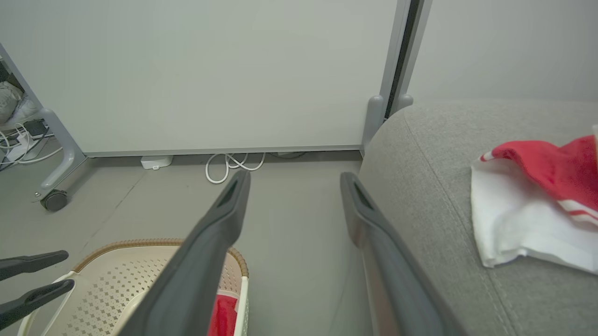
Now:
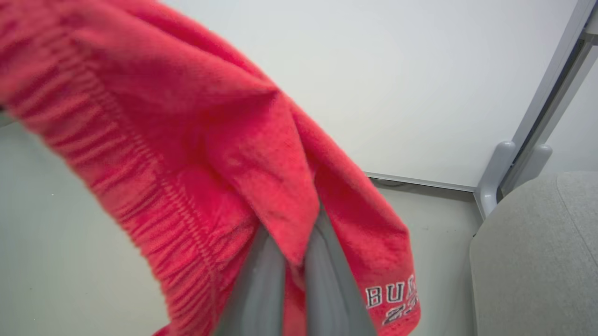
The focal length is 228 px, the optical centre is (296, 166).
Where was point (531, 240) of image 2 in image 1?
[386, 168]
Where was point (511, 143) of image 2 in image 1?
[379, 97]
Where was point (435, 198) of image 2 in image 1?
[330, 162]
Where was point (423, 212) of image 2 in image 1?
[320, 177]
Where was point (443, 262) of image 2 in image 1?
[340, 218]
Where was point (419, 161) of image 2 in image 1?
[307, 127]
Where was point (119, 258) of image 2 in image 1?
out of view
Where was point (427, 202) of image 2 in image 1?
[323, 167]
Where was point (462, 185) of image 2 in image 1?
[349, 145]
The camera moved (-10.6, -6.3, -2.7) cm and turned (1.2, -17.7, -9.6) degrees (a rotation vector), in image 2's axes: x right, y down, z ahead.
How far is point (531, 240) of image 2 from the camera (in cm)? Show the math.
In image 1: (386, 168)
Lens distortion: too large to triangulate
Depth by eye ≈ 29.0 cm
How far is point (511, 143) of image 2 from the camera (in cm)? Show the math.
In image 1: (379, 97)
Lens distortion: too large to triangulate
Depth by eye ≈ 54.2 cm
